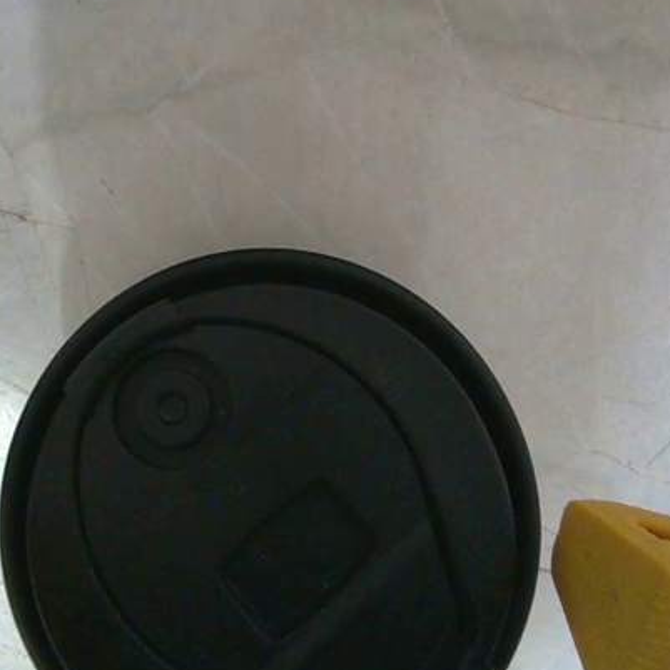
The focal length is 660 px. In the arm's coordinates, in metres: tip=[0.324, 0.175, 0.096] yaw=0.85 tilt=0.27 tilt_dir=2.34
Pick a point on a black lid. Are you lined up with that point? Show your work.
Black lid: pixel (271, 487)
Spot straight below the gripper: (256, 531)
Gap right in the image ~ 0.003 m
Gap up in the image ~ 0.006 m
Image right, in the arm's axes = (cos(yaw), sin(yaw)) = (cos(0.85), sin(0.85)) = (0.660, 0.751)
Image up, in the arm's axes = (-sin(yaw), cos(yaw)) = (-0.751, 0.660)
Move = gap right * image right + gap up * image up = 0.003 * (0.660, 0.751) + 0.006 * (-0.751, 0.660) = (-0.003, 0.006) m
New position = tip + move = (0.324, 0.175) + (-0.003, 0.006) = (0.321, 0.181) m
Length of the move = sqrt((-0.003)**2 + 0.006**2) = 0.007 m
Lined up (within 0.02 m)? 0.007 < 0.02, so yes
